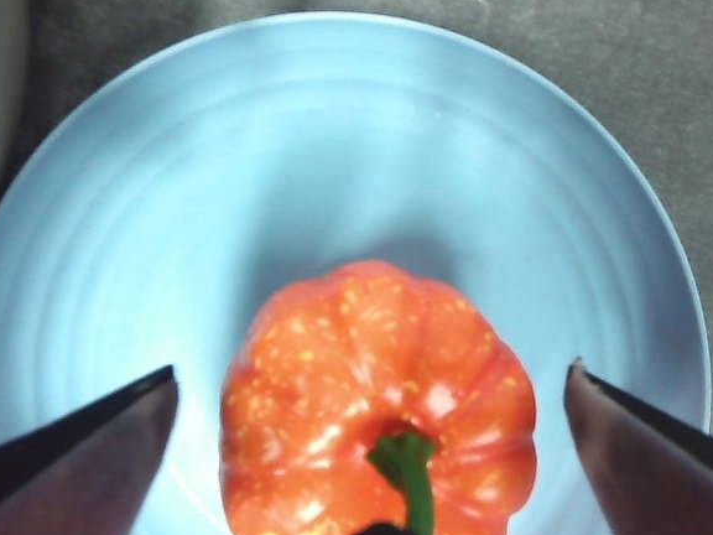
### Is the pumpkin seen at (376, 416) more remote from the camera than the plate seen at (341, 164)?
no

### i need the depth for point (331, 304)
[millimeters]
about 124 millimeters

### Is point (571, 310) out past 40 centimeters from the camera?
no

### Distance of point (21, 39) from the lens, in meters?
about 0.149 meters

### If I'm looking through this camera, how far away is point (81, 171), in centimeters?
about 15.9 centimeters

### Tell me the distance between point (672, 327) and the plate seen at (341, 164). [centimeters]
about 10.9 centimeters

